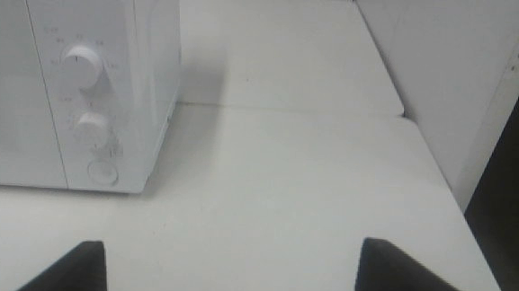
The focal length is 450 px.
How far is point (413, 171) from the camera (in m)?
0.646
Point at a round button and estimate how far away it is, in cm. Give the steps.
Location: (102, 171)
Edges: (88, 172), (117, 172)
Size in the image = 117 - 88 = 29 px
Real size ≈ 3.5 cm
Distance from the camera = focal length × real size / size in the image = 450 × 3.5 / 29 = 54.3 cm
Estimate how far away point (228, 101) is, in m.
0.780
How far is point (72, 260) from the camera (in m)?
0.103
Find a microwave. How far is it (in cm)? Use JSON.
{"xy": [62, 46], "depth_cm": 43.9}
